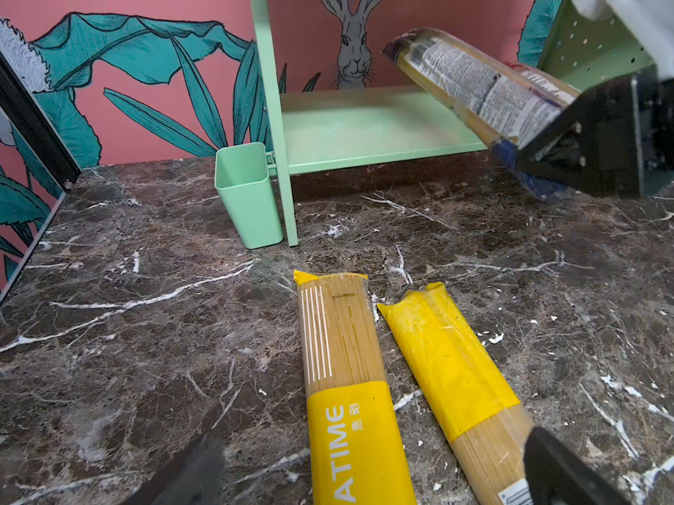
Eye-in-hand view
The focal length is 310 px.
In the camera view, which horizontal direction from the plain yellow-banded packet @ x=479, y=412 is the gripper in?
[a] right
[b] left
Answer: [b] left
Based on the image, should the gripper go left or right to retreat from the small green cup?
[a] right
[b] left
Answer: [a] right
Is the small green cup down or up from the plain yellow-banded packet as it appears in the image?
[a] down
[b] up
Answer: [b] up
